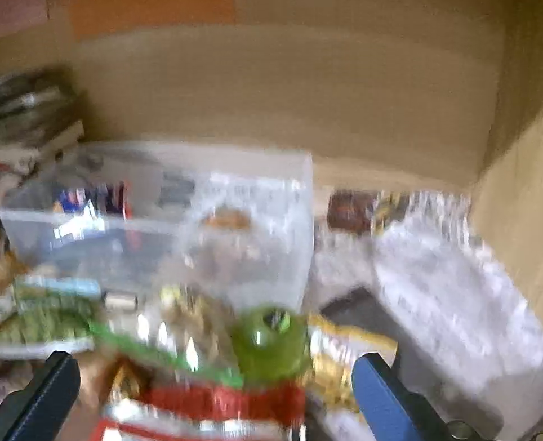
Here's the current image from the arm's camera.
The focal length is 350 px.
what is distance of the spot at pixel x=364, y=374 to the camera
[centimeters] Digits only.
9.9
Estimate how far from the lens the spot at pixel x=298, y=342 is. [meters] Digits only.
0.199
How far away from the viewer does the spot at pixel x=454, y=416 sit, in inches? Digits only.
6.9
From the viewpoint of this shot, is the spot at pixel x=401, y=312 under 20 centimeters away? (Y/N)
N
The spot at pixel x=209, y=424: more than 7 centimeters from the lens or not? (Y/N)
Y
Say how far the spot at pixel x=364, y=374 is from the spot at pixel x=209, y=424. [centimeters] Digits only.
8.8
